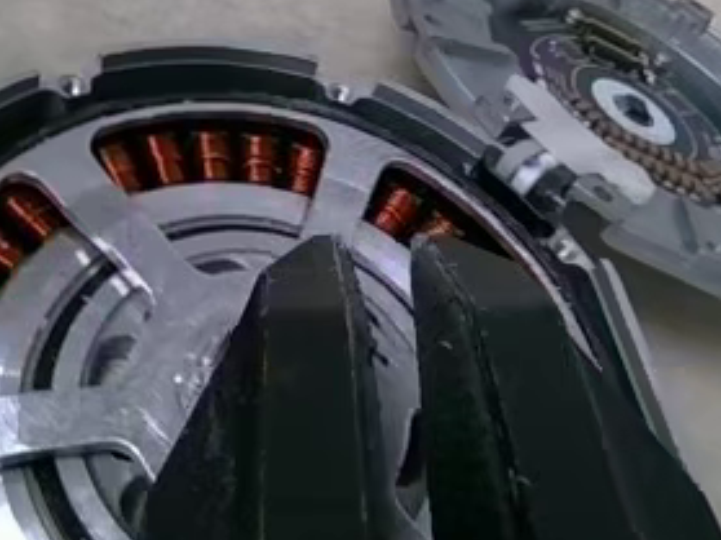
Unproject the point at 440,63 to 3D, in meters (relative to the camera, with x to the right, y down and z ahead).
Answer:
(0.011, -0.028, 0.139)

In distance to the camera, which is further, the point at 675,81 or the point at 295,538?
the point at 675,81

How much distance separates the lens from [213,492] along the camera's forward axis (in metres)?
0.068

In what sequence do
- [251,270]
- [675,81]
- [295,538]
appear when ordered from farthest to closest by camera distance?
[675,81], [251,270], [295,538]

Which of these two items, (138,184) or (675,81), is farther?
(675,81)

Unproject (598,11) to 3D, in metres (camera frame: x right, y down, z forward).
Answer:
(0.042, -0.046, 0.180)

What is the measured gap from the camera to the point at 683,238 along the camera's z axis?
0.453ft

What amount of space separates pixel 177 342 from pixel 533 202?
4.9 centimetres

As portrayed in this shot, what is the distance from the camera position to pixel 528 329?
0.078 m

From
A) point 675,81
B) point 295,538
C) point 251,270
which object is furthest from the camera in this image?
point 675,81

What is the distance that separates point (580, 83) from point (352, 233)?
6.4 centimetres

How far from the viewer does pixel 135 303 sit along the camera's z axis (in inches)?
4.09

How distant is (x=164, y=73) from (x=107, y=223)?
0.068ft

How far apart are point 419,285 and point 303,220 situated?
0.021 metres

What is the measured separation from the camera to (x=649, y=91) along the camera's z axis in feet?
0.568

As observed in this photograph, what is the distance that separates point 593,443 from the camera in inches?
2.71

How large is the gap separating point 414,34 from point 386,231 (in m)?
0.038

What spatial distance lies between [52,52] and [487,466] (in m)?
0.109

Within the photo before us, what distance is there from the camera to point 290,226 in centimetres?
11.5

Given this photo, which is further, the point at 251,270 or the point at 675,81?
the point at 675,81

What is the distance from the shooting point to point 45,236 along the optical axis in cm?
10.5

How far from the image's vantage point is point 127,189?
112mm

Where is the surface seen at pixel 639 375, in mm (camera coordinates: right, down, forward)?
(29, 11, 113)
